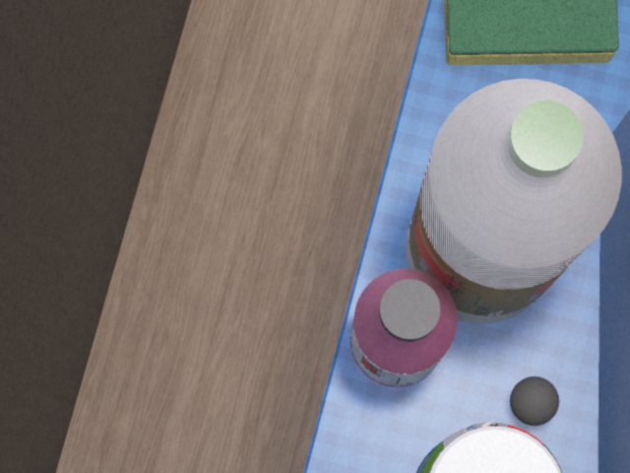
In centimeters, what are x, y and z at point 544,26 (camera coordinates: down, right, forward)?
(-12.2, 13.4, 104.1)

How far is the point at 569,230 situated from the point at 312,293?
112.3 cm

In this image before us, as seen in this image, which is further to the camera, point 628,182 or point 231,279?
point 231,279

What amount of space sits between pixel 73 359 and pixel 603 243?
0.879m

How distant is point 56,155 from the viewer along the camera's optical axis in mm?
1453

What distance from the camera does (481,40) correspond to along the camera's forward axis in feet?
3.410

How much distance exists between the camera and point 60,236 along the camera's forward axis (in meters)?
1.561

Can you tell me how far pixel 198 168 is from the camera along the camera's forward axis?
76.24 inches

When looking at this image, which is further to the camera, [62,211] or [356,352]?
[62,211]

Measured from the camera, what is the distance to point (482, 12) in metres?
1.042

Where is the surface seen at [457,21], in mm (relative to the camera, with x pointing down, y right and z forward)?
(-125, 83, 1041)

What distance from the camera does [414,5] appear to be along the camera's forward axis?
1965 millimetres

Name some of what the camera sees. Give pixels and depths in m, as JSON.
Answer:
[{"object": "bottle", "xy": [513, 196], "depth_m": 0.777}]

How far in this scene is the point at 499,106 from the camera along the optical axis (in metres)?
0.795

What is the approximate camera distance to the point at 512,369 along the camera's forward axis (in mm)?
1040

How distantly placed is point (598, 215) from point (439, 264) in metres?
0.127

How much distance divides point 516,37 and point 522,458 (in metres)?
0.258

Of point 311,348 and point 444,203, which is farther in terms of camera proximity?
point 311,348
